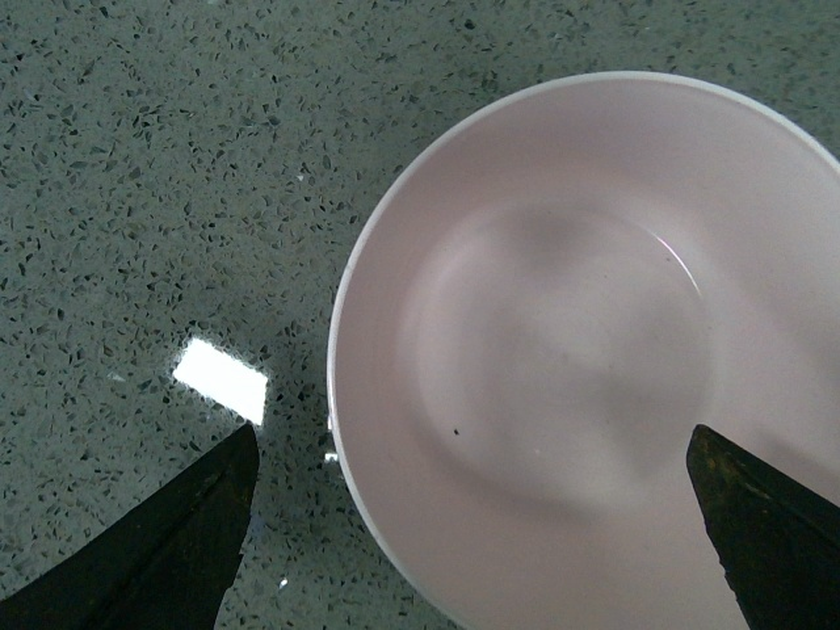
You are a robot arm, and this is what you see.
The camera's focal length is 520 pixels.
Relative to the jaws, the side-to-side position of the bowl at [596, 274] is 4.1 cm to the right.
In the gripper's frame, the bowl's up/down displacement from the approach line is 0.9 cm up.
Projected onto the approach axis, the distance from the fingertips to the bowl comes to 5.6 cm.
